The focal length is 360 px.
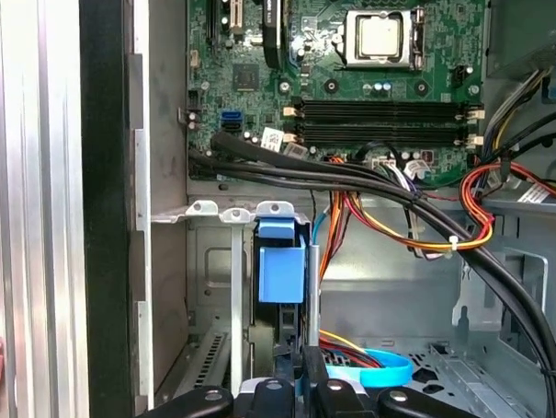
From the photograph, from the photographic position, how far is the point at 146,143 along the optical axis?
6.23 inches

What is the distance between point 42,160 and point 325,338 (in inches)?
11.46

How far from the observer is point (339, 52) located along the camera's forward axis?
0.30m

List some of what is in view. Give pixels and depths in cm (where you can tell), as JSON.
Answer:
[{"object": "black case wall", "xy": [105, 219], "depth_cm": 15.2}, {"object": "drive cage", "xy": [232, 264]}, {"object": "motherboard", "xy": [349, 54], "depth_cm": 29.8}, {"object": "disk", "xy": [281, 270], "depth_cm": 17.1}, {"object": "blue flat cable", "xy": [378, 369]}]

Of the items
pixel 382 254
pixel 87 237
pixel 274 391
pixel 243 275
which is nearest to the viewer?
pixel 274 391

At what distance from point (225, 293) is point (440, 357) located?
197mm

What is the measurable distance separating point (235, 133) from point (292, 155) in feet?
0.25

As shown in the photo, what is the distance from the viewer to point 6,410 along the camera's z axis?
13.35 inches

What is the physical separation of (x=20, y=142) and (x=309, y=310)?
308 millimetres

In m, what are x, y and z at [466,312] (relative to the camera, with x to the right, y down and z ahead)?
(0.143, 0.079, 0.274)

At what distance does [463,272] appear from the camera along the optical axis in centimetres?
27.0

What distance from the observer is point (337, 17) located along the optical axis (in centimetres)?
30.1

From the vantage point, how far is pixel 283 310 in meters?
0.18

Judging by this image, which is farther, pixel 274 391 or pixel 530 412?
pixel 530 412

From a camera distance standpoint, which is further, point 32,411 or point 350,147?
point 32,411

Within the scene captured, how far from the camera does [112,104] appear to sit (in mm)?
149

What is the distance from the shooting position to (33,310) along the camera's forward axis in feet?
1.10

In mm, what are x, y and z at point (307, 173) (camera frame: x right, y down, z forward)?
(19, -23, 237)
